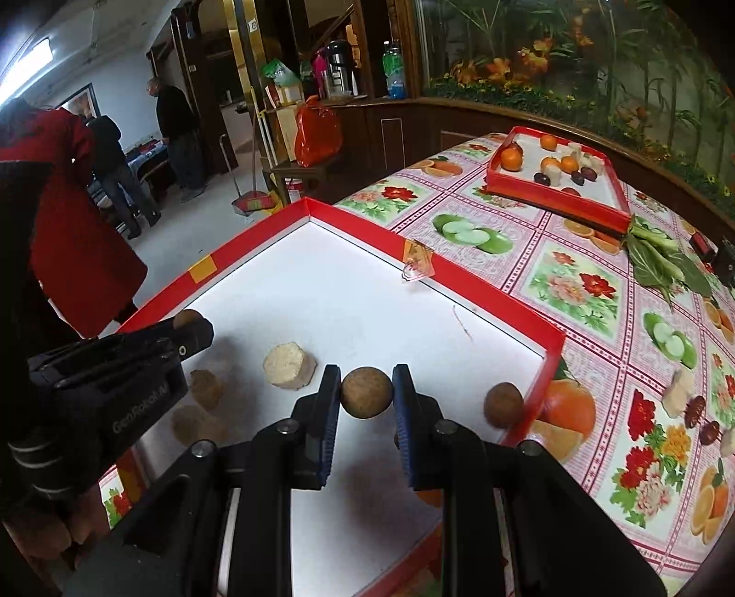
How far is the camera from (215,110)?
244.2 centimetres

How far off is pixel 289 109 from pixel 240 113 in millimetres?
3356

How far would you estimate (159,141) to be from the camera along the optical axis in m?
2.575

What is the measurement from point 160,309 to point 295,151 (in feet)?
4.114

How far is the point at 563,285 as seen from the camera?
0.661ft

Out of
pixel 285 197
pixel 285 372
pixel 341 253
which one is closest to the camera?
pixel 285 372

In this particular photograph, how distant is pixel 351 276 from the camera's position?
0.736 feet

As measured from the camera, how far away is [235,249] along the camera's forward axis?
0.236 metres

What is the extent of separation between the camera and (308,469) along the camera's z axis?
6.3cm

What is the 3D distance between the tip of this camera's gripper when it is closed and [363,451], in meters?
0.042

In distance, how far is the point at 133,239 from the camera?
2.281 metres

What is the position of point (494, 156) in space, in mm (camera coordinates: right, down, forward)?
(182, -203, 326)

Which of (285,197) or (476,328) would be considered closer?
(476,328)

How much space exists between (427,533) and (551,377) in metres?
0.103

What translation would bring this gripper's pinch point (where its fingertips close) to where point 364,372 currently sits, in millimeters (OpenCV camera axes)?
(-1, -9, -19)

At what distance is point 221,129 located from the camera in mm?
2625

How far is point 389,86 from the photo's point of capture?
1.050m

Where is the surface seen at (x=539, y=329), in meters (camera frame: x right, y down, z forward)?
(0.111, 0.017, 0.155)

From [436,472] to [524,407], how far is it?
10.1 centimetres

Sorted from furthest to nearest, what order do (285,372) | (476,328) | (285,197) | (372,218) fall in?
(285,197)
(372,218)
(476,328)
(285,372)

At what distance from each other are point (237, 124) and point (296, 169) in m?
3.384

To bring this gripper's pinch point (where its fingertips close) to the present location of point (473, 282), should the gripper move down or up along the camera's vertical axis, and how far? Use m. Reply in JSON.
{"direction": "up", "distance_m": 0.050}

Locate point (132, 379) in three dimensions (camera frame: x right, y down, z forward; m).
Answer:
(-0.081, 0.027, 0.072)

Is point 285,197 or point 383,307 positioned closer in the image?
point 383,307

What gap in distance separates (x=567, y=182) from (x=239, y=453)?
47.7 cm

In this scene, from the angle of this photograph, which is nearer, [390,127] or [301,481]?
[301,481]

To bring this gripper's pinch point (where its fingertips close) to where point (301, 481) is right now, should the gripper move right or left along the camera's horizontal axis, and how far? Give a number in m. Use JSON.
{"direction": "left", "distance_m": 0.017}
